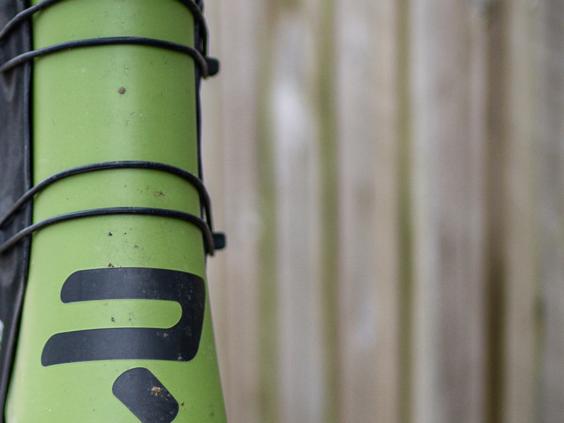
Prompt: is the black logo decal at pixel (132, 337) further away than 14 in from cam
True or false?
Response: True.

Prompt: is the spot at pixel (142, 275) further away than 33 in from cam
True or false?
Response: False.

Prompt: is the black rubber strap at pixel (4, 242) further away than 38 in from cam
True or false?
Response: False.

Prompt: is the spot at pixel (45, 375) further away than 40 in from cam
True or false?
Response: False.

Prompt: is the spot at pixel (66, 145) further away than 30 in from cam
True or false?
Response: False.

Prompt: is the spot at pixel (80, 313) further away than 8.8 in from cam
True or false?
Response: True.

